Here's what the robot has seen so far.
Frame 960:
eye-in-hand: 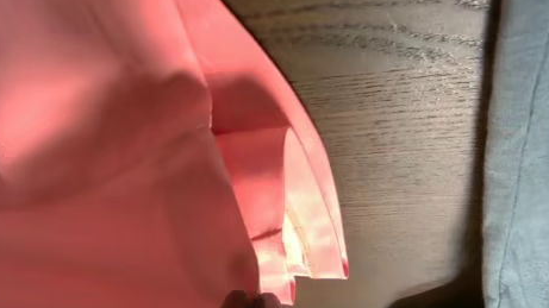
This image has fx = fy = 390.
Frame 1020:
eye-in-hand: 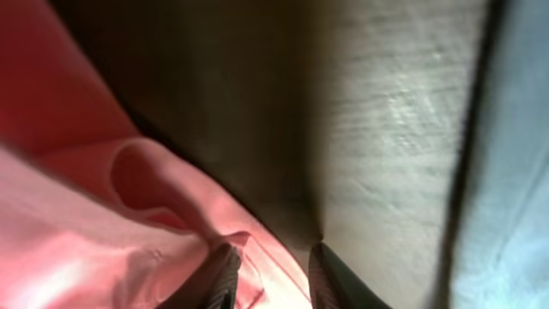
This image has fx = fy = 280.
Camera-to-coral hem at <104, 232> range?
8.3 centimeters

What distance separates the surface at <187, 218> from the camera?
8.1 centimeters

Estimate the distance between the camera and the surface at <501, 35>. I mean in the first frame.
10.1 centimeters

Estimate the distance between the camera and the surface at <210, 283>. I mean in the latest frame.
6.9 centimeters

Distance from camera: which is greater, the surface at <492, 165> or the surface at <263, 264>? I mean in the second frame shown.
the surface at <263, 264>

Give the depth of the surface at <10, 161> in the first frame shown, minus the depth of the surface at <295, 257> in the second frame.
3.4 centimeters

